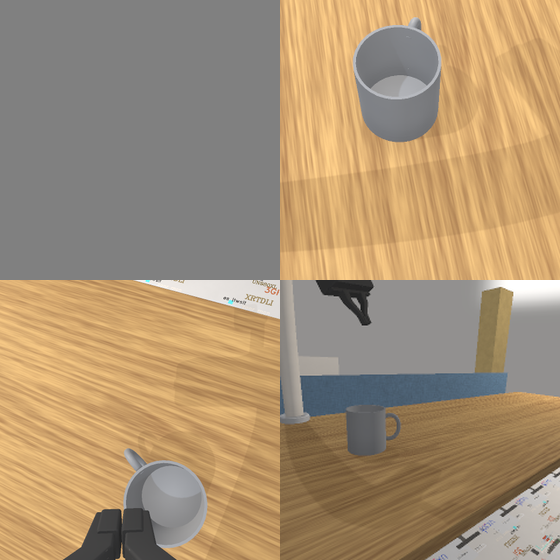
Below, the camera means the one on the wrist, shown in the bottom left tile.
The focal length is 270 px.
Measured from the camera, the surface at <220, 405> is 39.7 centimetres away.
Given the surface at <68, 406> and the mug at <167, 499>, the farther one from the lens is the surface at <68, 406>.
The surface at <120, 488> sits 40.1 centimetres from the camera.
The estimated depth of the surface at <105, 370> from the camera is 44.4 centimetres.
Seen from the camera, the surface at <154, 472> lies at a depth of 39.2 centimetres.
The picture puts the surface at <133, 348> at a depth of 44.2 centimetres.
The scene depth at the surface at <223, 321> is 42.2 centimetres.
